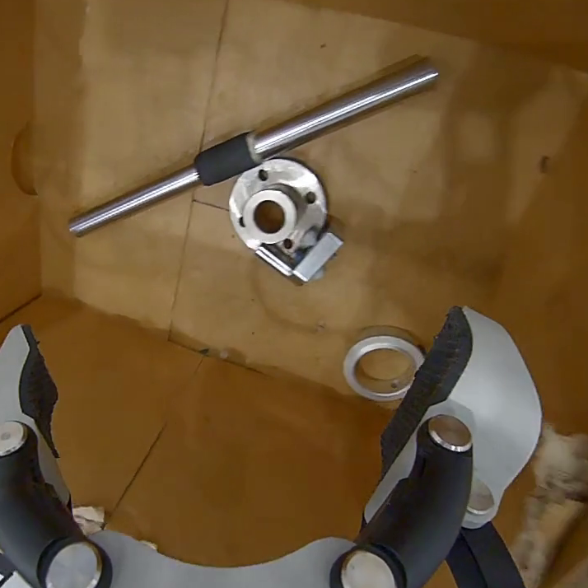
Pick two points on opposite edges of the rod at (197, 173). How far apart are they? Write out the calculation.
Physical span ~ 23.6 cm
Edges: (70, 231), (432, 66)
Apparent span = sqrt((432 - 70)**2 + (231 - 66)**2) = 398 px
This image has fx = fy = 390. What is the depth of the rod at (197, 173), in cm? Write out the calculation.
Depth = focal length * physical span / apparent span = 390 * 23.6 / 398 = 23.1 cm
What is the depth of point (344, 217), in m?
0.230
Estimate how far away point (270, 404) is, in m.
0.276
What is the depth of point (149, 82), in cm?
22.8
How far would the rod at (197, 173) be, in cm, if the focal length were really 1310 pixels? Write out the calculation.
Depth = focal length * physical span / apparent span = 1310 * 23.6 / 398 = 77.7 cm
